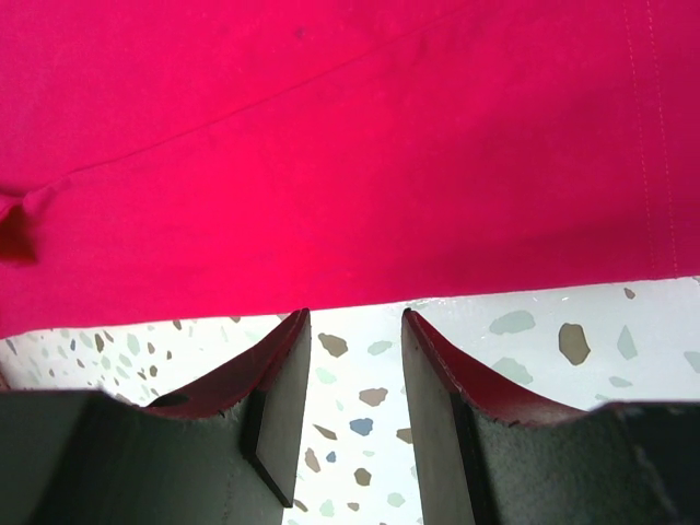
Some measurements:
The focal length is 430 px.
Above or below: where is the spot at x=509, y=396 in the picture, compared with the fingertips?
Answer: below
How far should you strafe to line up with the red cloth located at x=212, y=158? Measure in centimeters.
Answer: 8.2 left
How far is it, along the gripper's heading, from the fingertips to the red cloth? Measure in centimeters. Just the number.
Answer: 12.4
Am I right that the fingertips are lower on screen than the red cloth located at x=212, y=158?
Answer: yes
